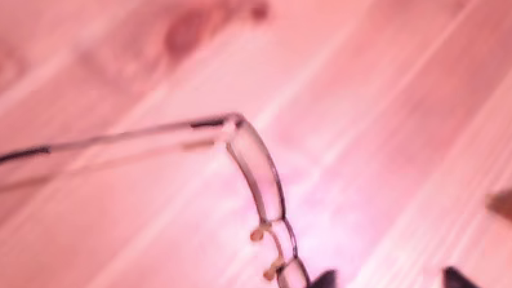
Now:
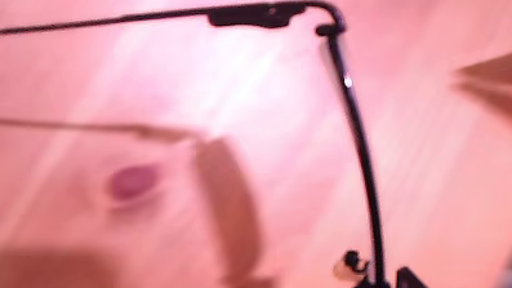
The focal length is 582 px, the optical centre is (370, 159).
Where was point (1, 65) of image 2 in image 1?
[200, 104]
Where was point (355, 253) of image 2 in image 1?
hidden
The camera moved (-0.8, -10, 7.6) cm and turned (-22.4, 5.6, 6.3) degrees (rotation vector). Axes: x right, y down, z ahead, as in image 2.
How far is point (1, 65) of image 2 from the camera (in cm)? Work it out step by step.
Same point in image 1: (200, 104)
Lens distortion: small
Without the rotation = (200, 104) rotated by (22.4, -5.6, -6.3) degrees = (91, -128)
Parallax in y = -128 - 65 = -193 px
Pixels from centre = -128 - 159 = -287 px
Depth = (focal length × move down - pixels from centre × move ahead) / parallax = (582 × (-10) - (-287) × 7.6) / (-193) = (-5820 - (-2181.2)) / (-193) = -3638.8 / (-193) = 18.9 cm
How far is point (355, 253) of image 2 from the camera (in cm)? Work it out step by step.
Same point in image 1: hidden, so can't triangulate
Depth by eye ≈ 23.4 cm
